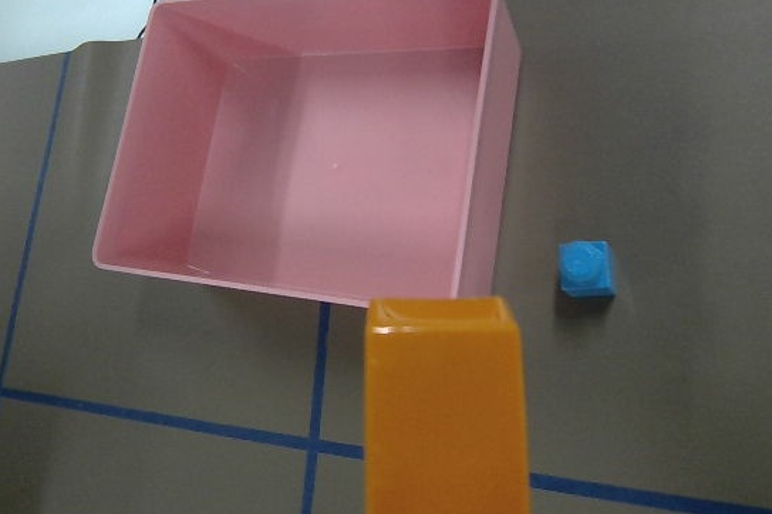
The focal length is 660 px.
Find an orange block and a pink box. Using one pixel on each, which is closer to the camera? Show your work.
Orange block: at (445, 406), depth ≈ 11.8 cm
Pink box: at (316, 132), depth ≈ 59.9 cm
Compare the depths: 11.8 < 59.9
Closer to the camera: orange block
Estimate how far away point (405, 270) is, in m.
0.530
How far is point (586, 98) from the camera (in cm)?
50.3
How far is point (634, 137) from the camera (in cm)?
48.0
